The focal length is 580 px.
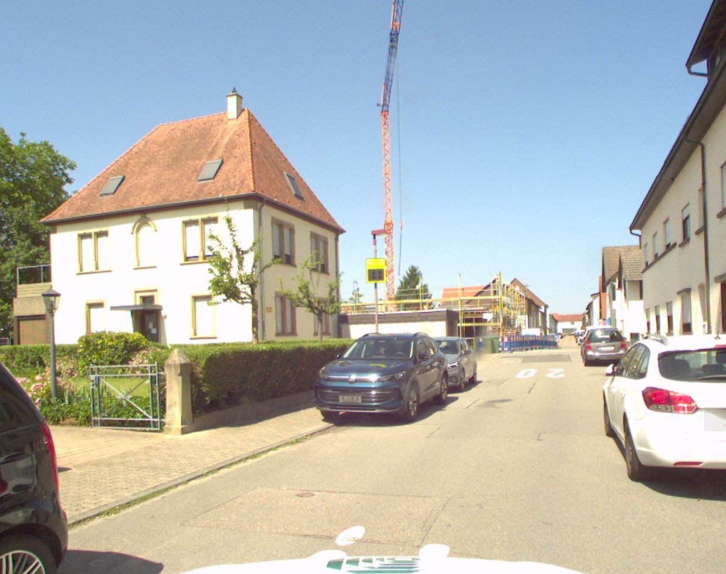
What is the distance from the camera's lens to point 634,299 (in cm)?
3984

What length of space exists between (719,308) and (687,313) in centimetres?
457

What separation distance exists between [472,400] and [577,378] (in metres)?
6.84

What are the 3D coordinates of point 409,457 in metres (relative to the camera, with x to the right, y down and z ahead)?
(0.59, 2.20, 7.32)

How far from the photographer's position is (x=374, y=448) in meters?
8.12

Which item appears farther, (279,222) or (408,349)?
(279,222)

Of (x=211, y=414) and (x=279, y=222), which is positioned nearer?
(x=211, y=414)

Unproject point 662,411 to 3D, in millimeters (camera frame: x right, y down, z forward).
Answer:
(2776, 1157, 5272)

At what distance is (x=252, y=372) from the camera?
11227 millimetres

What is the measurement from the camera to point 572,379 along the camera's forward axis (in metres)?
18.3

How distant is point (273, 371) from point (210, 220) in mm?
16452

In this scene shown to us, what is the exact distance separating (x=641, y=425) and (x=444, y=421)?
5320 mm

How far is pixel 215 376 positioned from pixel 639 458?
22.1 ft

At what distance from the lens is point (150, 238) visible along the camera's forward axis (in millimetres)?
27713

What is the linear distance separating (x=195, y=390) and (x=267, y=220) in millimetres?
17766

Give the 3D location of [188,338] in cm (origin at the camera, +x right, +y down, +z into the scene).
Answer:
(-807, 241, 2645)

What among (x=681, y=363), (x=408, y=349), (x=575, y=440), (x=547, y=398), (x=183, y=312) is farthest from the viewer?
(x=183, y=312)

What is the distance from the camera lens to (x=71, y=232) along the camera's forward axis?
2919cm

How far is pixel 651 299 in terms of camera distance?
29.7 meters

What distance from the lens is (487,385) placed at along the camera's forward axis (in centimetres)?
1726

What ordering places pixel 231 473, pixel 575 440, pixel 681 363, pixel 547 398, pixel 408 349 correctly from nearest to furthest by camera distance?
1. pixel 681 363
2. pixel 231 473
3. pixel 575 440
4. pixel 408 349
5. pixel 547 398

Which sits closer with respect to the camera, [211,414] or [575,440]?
[575,440]

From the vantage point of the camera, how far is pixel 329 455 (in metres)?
7.67
